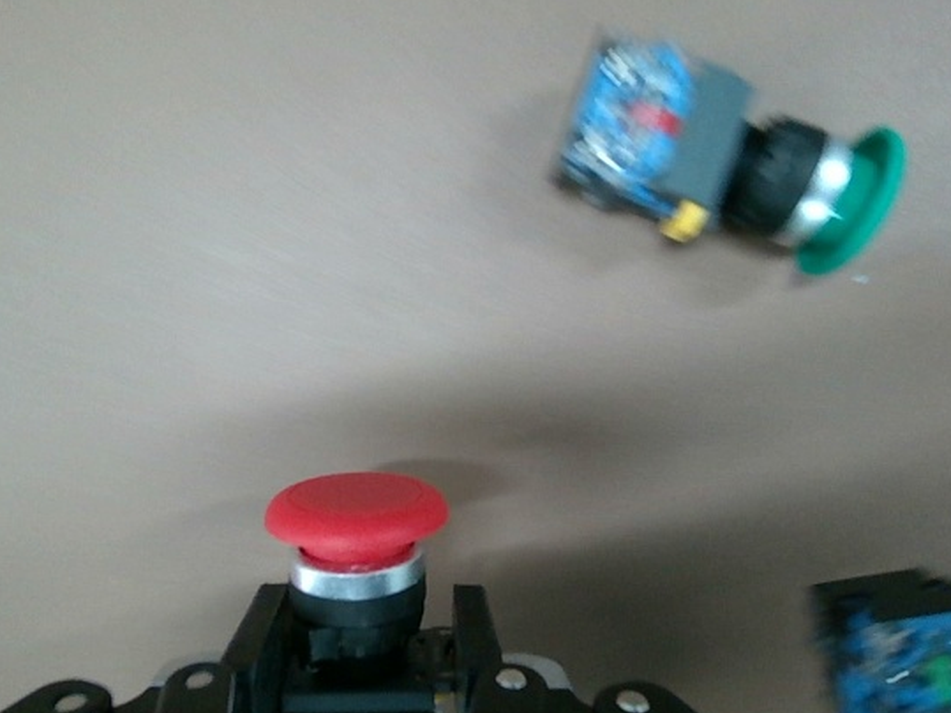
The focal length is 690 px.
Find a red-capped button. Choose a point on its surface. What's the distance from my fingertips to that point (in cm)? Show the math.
Where the fingertips would meet: pixel (370, 624), depth: about 16.4 cm
Red-capped button: pixel (355, 521), depth: about 13.4 cm
Ahead = object depth - fingertip depth = 13.4 - 16.4 = -3.0 cm
Right of the fingertips: about -0.1 cm
Down from the fingertips: about -3.2 cm
Straight-line distance = sqrt(ahead^2 + right^2 + down^2) = sqrt((-3.0)^2 + (-0.1)^2 + (-3.2)^2) = 4.4 cm
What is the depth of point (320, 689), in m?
0.133
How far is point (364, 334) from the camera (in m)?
0.194
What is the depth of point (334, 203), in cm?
19.3
